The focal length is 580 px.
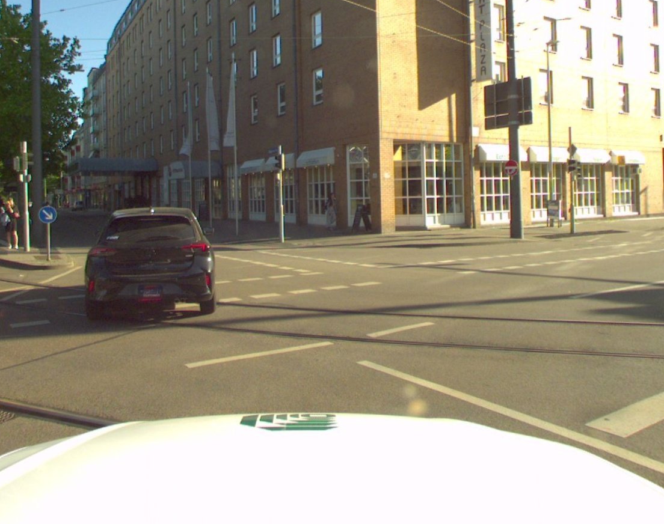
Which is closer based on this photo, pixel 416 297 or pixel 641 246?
pixel 416 297

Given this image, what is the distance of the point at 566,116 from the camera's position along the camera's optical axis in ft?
103

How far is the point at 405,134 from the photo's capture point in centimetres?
2453

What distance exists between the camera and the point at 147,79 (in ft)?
191

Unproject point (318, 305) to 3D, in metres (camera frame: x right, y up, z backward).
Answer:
(-0.24, -0.60, -8.59)

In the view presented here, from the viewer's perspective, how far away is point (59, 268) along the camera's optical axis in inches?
522

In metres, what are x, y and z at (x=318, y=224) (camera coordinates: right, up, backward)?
(-0.78, 1.88, -28.91)

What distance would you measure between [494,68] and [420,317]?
2151cm

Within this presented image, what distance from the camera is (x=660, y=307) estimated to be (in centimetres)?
813

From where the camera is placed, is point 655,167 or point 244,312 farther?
point 655,167

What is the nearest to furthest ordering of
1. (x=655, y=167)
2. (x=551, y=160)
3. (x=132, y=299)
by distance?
(x=132, y=299), (x=551, y=160), (x=655, y=167)

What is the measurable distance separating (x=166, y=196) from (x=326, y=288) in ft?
153

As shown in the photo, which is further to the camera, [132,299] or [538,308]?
[538,308]

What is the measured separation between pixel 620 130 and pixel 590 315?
3135cm

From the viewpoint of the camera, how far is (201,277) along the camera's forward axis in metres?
7.17

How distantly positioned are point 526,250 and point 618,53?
2340cm

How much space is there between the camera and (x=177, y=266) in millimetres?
7083

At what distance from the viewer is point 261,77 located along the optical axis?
3304cm

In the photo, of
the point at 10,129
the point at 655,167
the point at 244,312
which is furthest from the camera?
the point at 655,167

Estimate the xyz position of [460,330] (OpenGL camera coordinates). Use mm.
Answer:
(1400, -729, -6855)

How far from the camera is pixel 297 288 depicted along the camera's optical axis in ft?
33.6

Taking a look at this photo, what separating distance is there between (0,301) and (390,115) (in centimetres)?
1789

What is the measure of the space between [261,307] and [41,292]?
4.61 metres
